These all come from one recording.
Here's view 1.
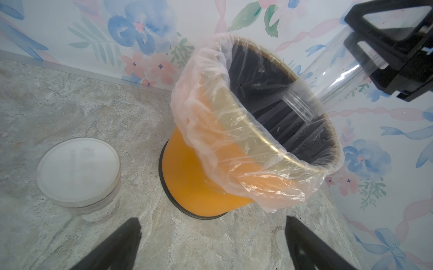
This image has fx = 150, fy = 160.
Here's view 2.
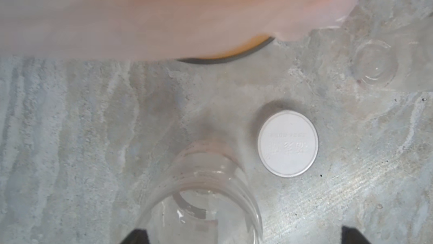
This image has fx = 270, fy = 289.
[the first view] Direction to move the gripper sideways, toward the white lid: left.
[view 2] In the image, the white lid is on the right.
